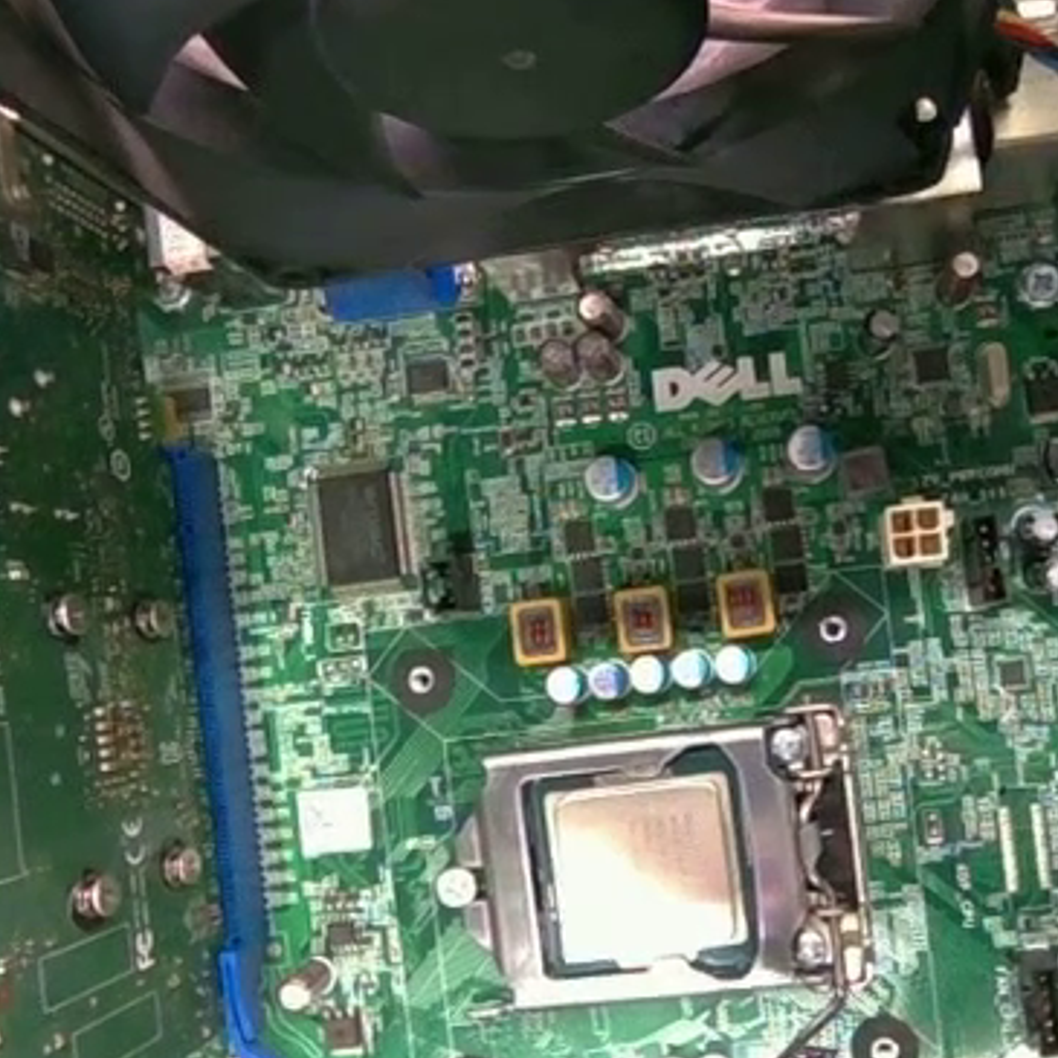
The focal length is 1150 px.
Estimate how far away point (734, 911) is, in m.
0.199
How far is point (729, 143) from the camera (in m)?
0.147
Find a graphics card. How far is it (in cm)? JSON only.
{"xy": [13, 659], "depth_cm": 15.4}
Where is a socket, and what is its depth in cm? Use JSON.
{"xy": [650, 865], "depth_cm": 20.0}
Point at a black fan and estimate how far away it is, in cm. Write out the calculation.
Position in the image: (534, 50)
Endpoints: (18, 102), (963, 102)
Apparent size = 963 - 18 = 945 px
Real size ~ 9.8 cm
Distance = focal length * real size / apparent size = 1150 * 9.8 / 945 = 11.9 cm
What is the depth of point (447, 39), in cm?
10.6
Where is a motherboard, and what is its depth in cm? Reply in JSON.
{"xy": [734, 485], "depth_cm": 20.5}
